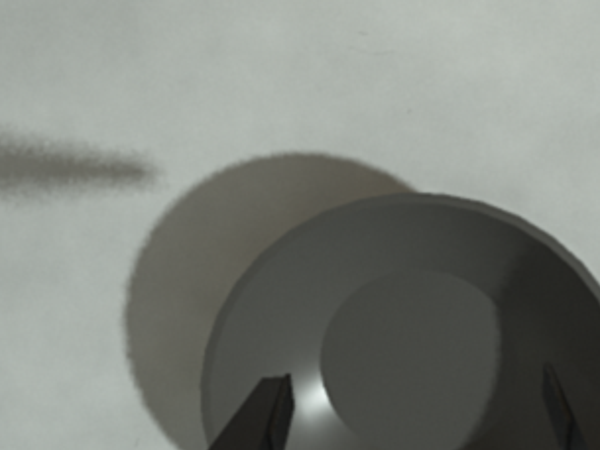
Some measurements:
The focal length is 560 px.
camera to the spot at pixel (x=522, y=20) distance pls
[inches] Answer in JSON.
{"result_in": 6.8}

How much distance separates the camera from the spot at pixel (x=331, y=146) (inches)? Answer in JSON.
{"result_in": 7.6}

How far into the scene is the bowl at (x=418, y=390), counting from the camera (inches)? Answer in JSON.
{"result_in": 7.8}

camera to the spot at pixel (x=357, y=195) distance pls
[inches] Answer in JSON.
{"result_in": 7.7}

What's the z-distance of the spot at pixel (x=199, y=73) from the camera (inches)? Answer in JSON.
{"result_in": 7.9}

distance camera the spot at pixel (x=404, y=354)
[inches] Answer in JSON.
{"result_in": 7.7}

